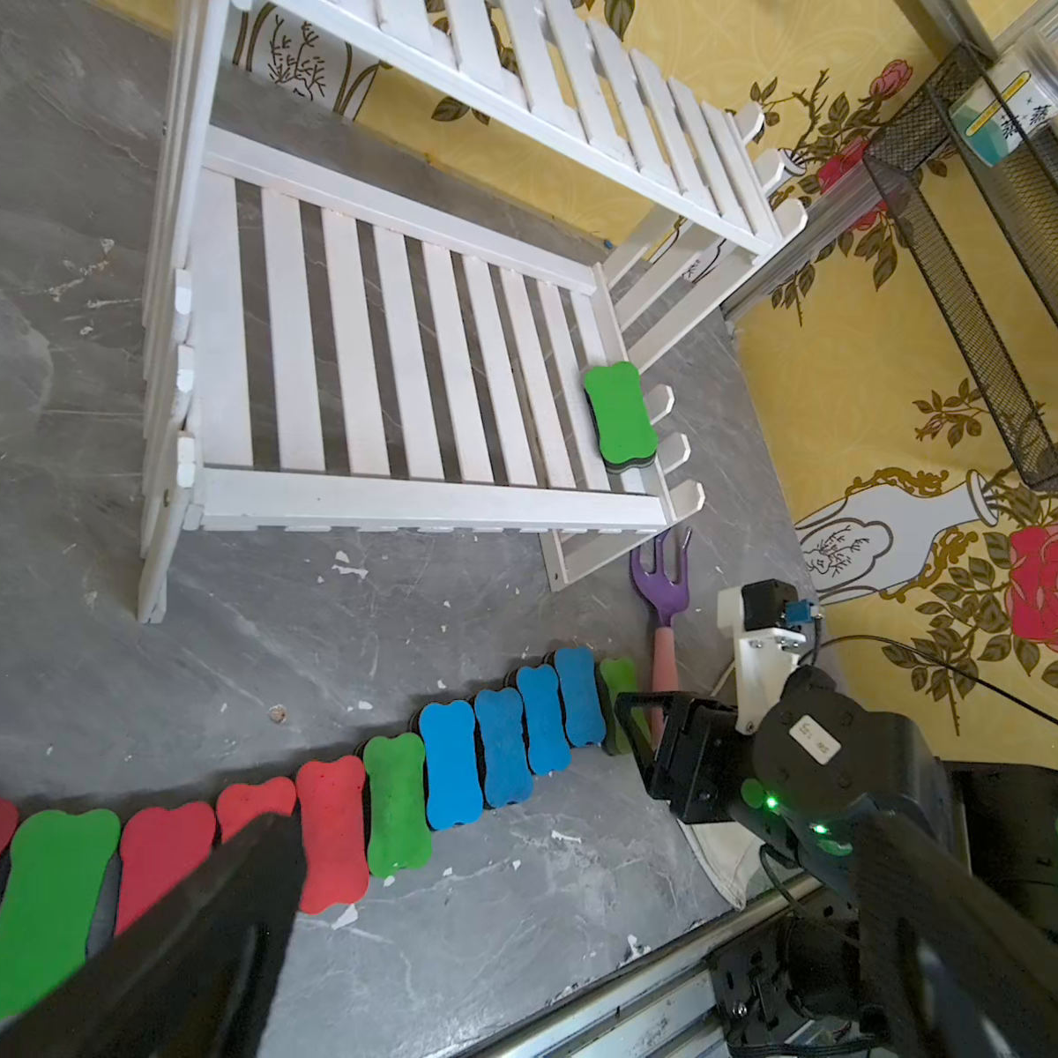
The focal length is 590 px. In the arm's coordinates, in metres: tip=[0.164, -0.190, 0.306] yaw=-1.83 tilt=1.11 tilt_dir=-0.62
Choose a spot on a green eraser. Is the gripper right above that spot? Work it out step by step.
Green eraser: at (614, 383)
Where the gripper would land: (229, 869)
Error right in the picture ≈ 0.150 m
Error up in the picture ≈ 0.280 m
Picture right, in the arm's axes = (cos(yaw), sin(yaw)) = (cos(-1.83), sin(-1.83)) = (-0.256, -0.967)
Picture up, in the arm's axes = (-sin(yaw), cos(yaw)) = (0.967, -0.256)
Move = error right × picture right + error up × picture up = 0.150 × (-0.256, -0.967) + 0.280 × (0.967, -0.256) = (0.232, -0.217) m
New position = tip + move = (0.164, -0.190) + (0.232, -0.217) = (0.396, -0.407) m
Length of the move = √(0.232² + (-0.217)²) = 0.318 m
Lined up (within 0.02 m)? 0.318 ≥ 0.02, so no
